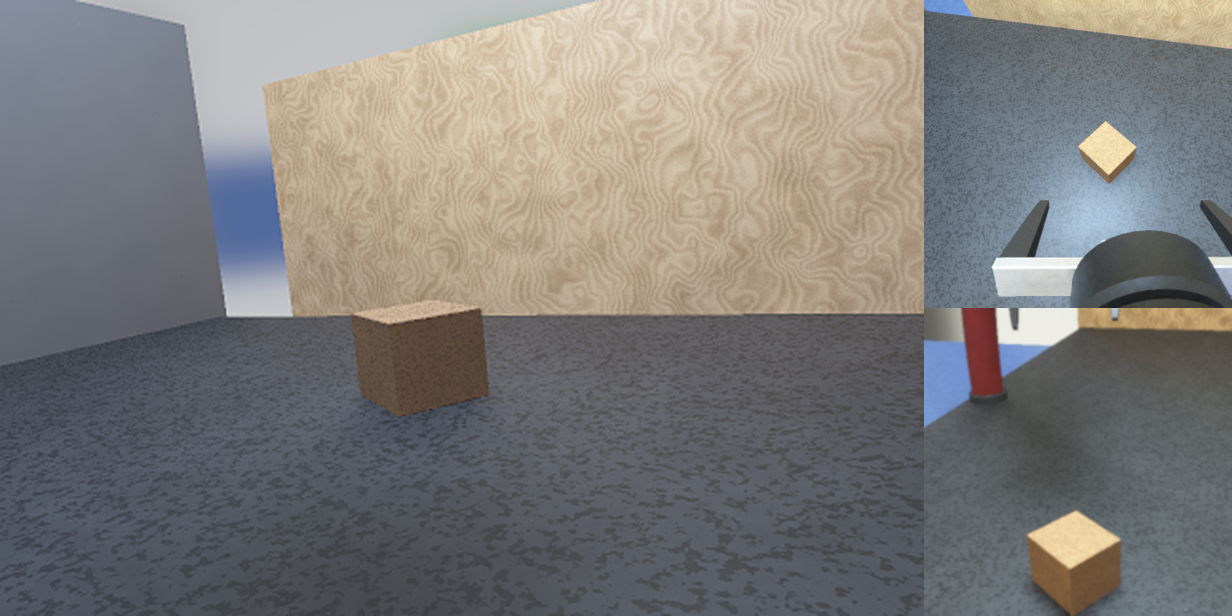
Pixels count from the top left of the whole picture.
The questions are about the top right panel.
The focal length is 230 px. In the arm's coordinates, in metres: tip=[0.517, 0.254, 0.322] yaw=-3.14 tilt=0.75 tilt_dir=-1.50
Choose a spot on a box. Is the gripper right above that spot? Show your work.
Box: at (1107, 152)
Where the gripper would land, going straight down: (1116, 227)
Gap right in the image ≈ -0.014 m
Gap up in the image ≈ 0.120 m
Image right, in the arm's axes = (cos(yaw), sin(yaw)) = (cos(-3.14), sin(-3.14)) = (-1.000, -0.002)
Image up, in the arm's axes = (-sin(yaw), cos(yaw)) = (0.002, -1.000)
Move = gap right × image right + gap up × image up = -0.014 × (-1.000, -0.002) + 0.120 × (0.002, -1.000) = (0.014, -0.120) m
New position = tip + move = (0.517, 0.254) + (0.014, -0.120) = (0.531, 0.134) m
Length of the move = √(0.014² + (-0.120)²) = 0.121 m
Lined up (within 0.02 m)? 0.121 ≥ 0.02, so no
